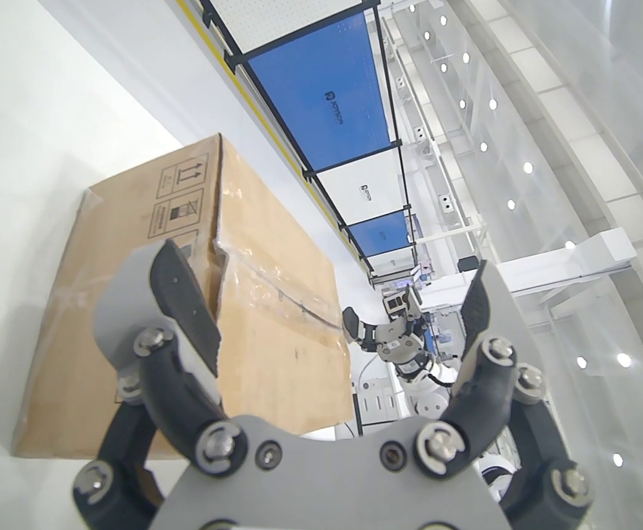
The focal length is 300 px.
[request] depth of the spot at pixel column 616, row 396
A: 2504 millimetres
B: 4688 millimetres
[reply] B: 4688 millimetres
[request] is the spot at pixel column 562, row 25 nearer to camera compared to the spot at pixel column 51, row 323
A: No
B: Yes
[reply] A: No
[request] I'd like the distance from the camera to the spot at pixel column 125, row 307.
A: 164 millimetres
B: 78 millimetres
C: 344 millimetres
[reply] B: 78 millimetres
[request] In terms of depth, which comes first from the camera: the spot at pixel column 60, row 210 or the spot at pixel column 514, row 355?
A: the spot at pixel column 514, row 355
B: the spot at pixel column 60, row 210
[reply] A: the spot at pixel column 514, row 355
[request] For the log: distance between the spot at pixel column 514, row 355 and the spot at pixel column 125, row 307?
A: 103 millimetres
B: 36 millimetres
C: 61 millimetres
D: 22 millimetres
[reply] A: 103 millimetres
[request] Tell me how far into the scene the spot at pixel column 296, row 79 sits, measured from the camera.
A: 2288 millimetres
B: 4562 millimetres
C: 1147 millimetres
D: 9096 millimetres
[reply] A: 2288 millimetres
